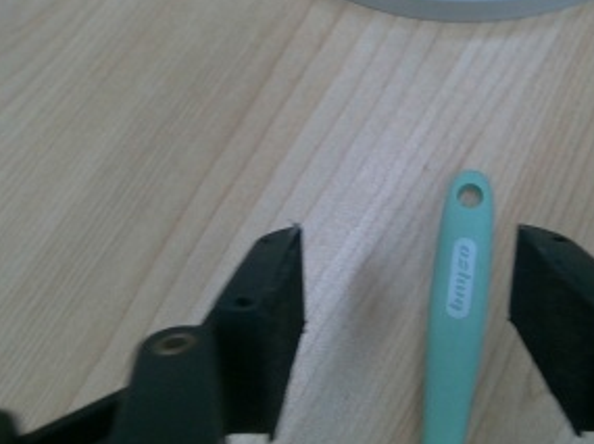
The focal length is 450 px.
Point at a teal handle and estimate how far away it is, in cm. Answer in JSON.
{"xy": [461, 269], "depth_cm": 14.1}
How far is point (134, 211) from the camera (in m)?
0.165
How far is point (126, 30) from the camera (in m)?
0.172
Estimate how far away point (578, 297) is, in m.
0.076
